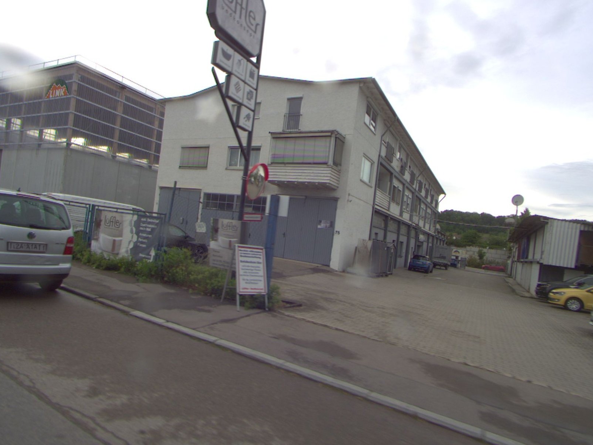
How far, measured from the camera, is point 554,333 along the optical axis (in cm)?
976

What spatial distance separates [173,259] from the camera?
8.84 metres

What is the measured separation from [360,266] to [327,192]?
13.8ft

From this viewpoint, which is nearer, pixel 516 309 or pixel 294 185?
pixel 516 309

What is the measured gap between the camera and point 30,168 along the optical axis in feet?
102

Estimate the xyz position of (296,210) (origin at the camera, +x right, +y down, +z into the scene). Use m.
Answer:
(-0.03, -0.62, 20.18)

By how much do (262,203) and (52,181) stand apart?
2010 cm

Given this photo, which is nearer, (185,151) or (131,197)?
(185,151)

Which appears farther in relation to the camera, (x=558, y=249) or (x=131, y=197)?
(x=131, y=197)

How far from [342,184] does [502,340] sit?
40.3 feet

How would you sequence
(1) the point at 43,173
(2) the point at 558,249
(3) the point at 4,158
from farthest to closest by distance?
(3) the point at 4,158, (1) the point at 43,173, (2) the point at 558,249

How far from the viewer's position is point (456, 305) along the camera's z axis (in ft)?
41.7

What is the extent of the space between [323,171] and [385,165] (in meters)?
8.39

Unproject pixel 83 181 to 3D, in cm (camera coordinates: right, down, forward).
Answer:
(-1793, -335, 3003)

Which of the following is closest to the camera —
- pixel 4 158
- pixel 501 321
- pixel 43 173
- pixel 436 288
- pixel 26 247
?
pixel 26 247

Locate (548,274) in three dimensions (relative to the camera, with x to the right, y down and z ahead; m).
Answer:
(15.25, 3.07, 22.84)

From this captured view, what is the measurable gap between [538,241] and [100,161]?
34.9m

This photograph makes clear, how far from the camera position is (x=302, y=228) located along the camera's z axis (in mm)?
19922

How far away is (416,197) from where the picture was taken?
123 ft

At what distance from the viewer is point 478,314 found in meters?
11.3

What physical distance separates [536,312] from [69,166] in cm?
3218

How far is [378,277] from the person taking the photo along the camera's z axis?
65.0 ft

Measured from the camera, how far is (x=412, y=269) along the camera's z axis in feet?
111
